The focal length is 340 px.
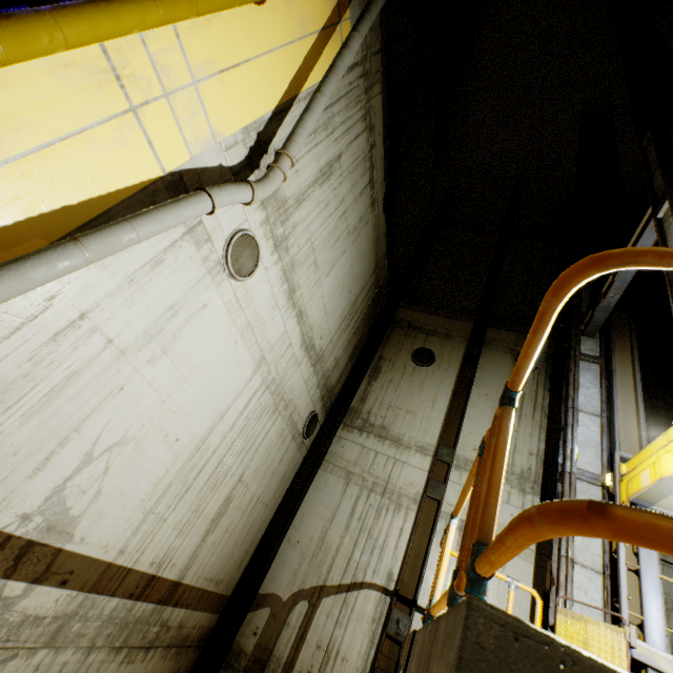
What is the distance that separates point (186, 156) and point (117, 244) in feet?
5.61

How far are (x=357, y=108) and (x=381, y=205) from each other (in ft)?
10.5

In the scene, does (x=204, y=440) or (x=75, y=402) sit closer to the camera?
(x=75, y=402)

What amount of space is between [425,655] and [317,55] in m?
7.65

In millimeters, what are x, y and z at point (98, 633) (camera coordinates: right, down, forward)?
(-3287, 4100, 4645)

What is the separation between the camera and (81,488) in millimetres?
3920

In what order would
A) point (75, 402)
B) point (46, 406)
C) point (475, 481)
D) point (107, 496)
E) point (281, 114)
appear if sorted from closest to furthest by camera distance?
point (475, 481)
point (46, 406)
point (75, 402)
point (107, 496)
point (281, 114)

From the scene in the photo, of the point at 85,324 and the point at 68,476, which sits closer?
the point at 85,324

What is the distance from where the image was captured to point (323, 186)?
23.4ft

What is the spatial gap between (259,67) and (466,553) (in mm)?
6087

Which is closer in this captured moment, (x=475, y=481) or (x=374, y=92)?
(x=475, y=481)

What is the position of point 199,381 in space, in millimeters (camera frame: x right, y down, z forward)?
(-2128, 693, 5219)

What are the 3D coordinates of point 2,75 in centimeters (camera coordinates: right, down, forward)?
(-254, -199, 256)

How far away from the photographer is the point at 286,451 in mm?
8641

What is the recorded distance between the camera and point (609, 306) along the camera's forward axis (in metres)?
7.65

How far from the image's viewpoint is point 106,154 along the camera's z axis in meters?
3.32

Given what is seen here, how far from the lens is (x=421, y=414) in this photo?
10.4 metres

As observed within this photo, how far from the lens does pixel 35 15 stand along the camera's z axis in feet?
7.78

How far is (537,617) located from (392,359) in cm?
796

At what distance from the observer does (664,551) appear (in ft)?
2.24

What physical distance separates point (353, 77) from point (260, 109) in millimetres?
3404

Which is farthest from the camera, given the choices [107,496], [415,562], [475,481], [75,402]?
[415,562]

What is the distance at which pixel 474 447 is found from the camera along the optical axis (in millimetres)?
9555
